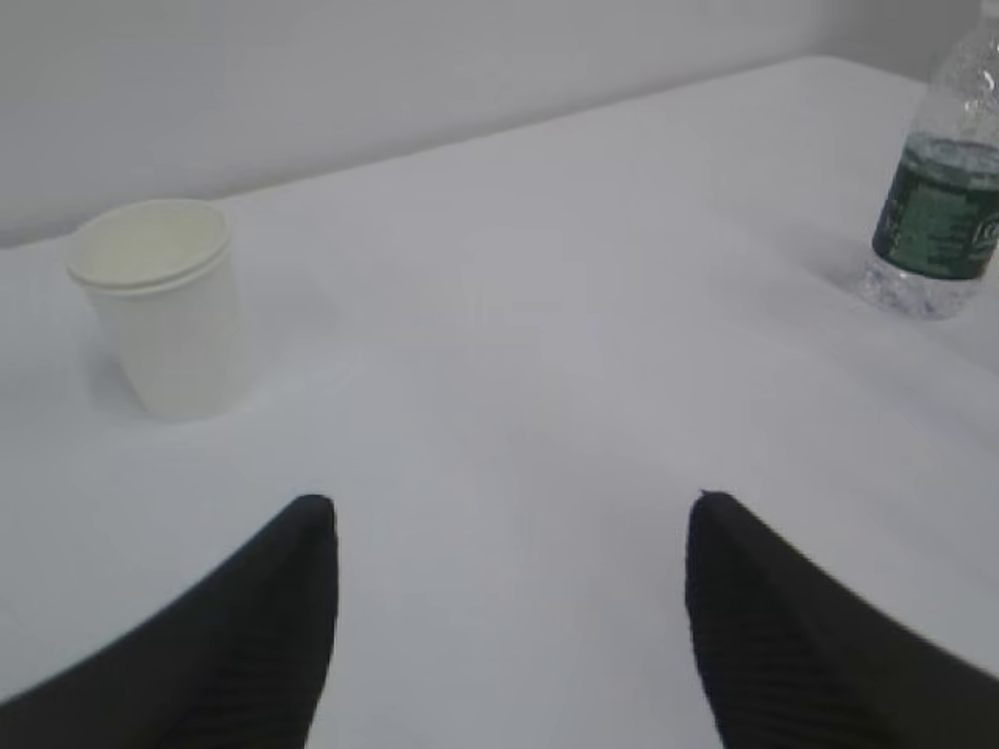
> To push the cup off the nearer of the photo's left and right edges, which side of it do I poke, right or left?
right
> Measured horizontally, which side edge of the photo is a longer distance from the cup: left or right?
right
